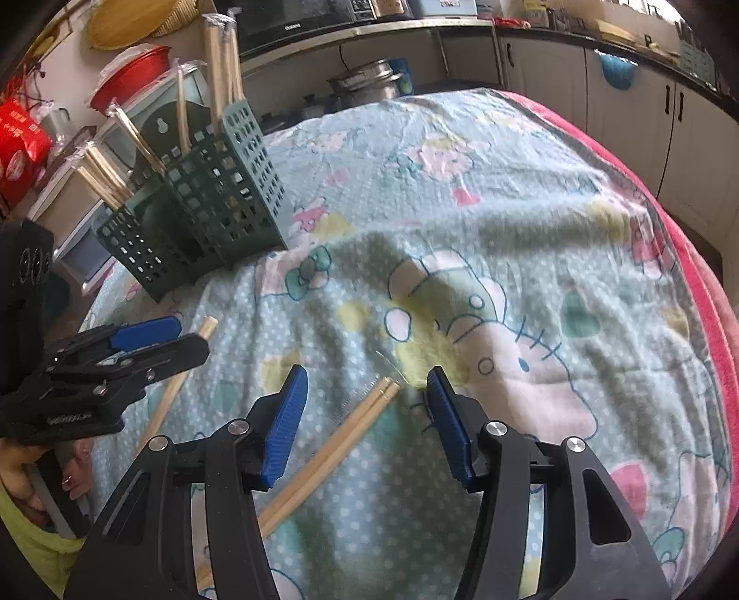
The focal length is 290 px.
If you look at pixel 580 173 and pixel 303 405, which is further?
pixel 580 173

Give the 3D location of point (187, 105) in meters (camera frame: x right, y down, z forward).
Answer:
(-0.160, -0.177, 0.168)

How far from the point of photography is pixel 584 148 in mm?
207

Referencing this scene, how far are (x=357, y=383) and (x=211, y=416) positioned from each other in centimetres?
9.3

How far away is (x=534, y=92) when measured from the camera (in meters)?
0.86

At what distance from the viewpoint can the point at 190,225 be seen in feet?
0.63

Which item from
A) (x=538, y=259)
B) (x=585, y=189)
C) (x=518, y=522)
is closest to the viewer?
(x=518, y=522)

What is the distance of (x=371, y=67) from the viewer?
671 millimetres

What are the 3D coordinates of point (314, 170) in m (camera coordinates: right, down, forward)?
(-0.062, -0.159, 0.308)

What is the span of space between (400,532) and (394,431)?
45mm

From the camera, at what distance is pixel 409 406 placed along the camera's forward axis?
117mm

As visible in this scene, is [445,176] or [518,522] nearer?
[518,522]

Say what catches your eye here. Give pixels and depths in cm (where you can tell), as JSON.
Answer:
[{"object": "pale green cartoon-print cloth", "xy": [485, 194], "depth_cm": 19.5}, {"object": "red bowl", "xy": [130, 83]}, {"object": "dark green lattice utensil caddy", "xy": [208, 199], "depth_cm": 18.0}]

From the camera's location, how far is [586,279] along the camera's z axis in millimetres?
128

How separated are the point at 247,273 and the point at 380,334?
12.8 cm

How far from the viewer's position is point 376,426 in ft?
0.38

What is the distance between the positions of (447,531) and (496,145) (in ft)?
1.06

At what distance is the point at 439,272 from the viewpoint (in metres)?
0.15
